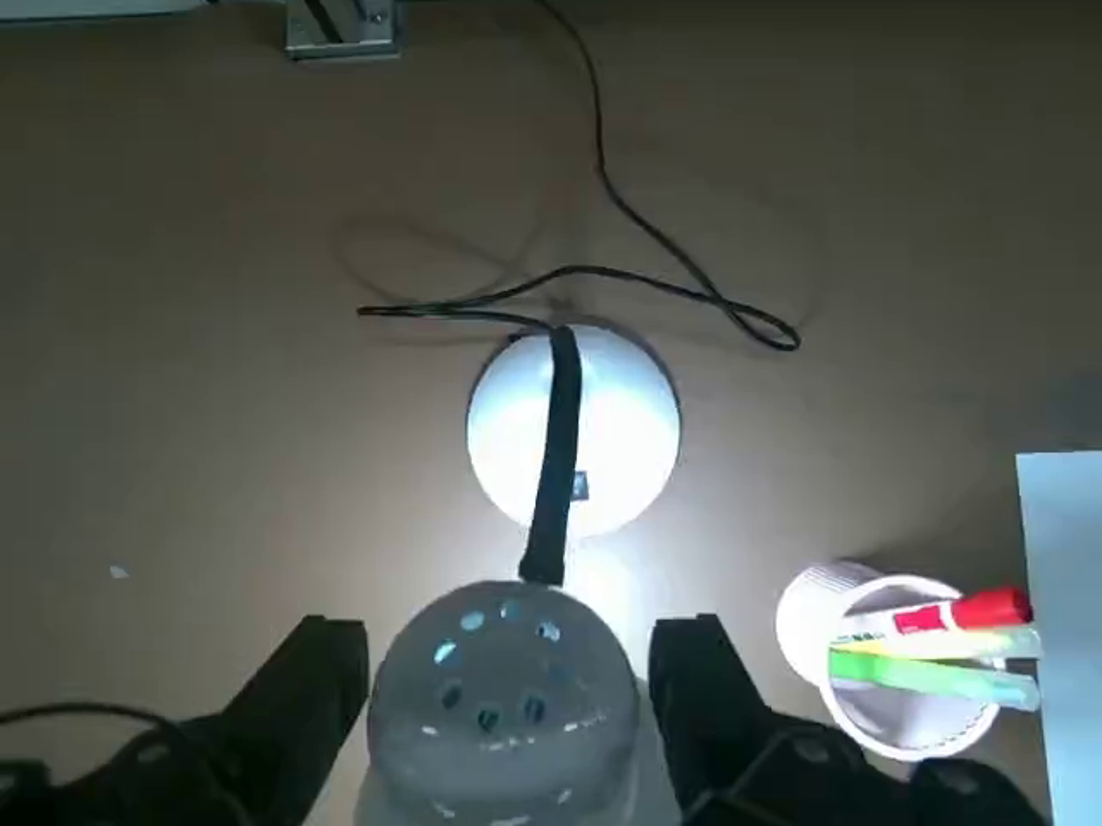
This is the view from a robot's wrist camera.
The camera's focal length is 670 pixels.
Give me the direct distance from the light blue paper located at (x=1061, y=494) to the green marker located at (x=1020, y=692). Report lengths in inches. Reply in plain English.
Approximately 7 inches.

